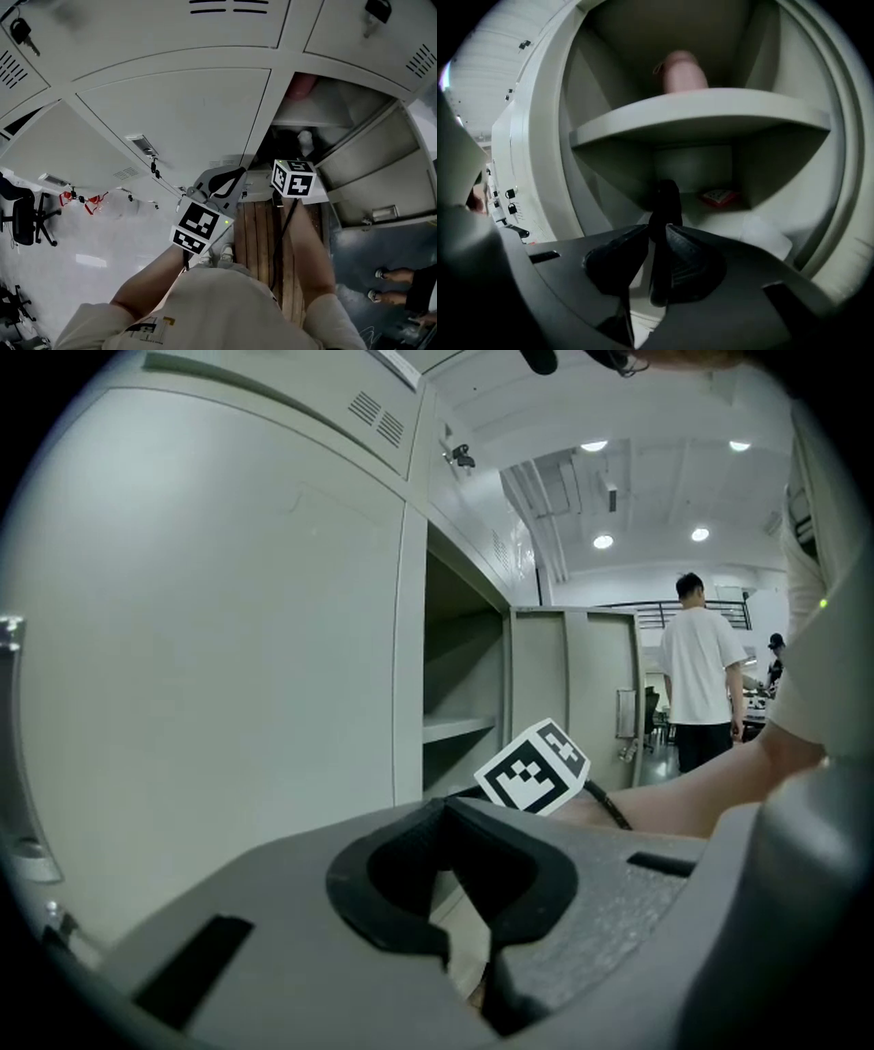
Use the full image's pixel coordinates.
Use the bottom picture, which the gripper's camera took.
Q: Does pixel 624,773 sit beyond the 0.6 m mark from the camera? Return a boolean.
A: False
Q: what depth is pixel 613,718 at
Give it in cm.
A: 31.9 cm.
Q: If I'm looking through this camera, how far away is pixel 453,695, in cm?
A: 49.5 cm.
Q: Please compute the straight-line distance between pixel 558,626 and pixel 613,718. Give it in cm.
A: 20.2 cm.
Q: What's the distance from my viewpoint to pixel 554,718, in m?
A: 0.354 m.
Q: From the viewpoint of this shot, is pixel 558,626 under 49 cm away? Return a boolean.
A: True
